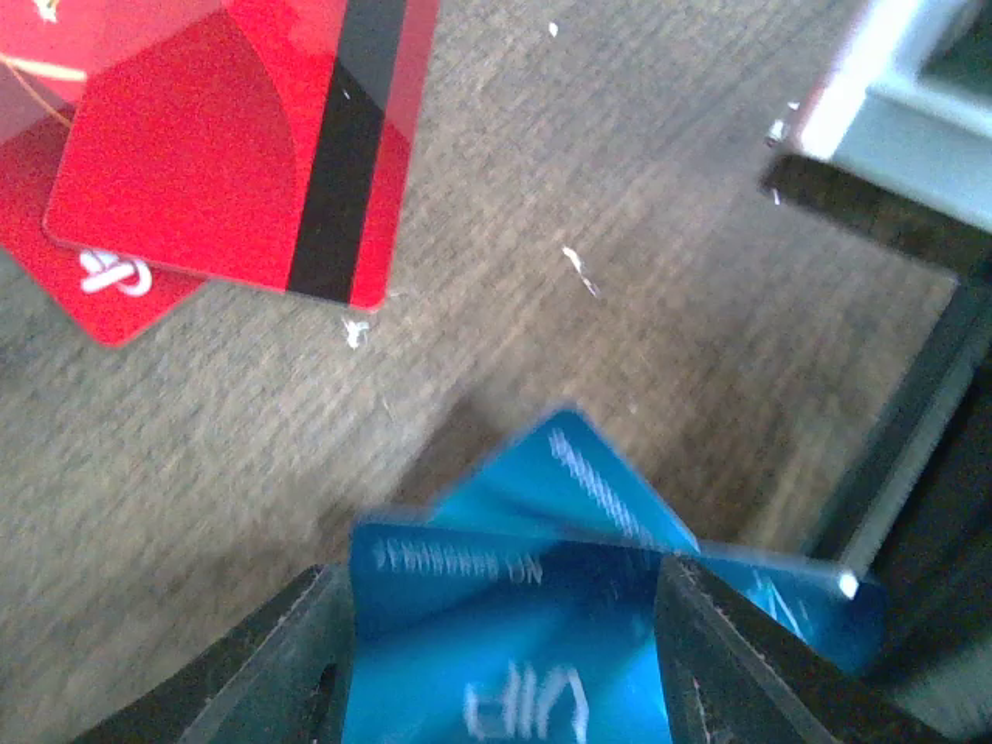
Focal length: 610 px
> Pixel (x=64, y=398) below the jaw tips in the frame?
no
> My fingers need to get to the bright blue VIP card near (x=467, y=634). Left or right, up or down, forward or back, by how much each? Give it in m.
left 0.006; down 0.007; back 0.001
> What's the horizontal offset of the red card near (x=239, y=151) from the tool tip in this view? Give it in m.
left 0.047
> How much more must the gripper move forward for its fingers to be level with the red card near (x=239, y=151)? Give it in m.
0.041
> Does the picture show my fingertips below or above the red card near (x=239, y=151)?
below
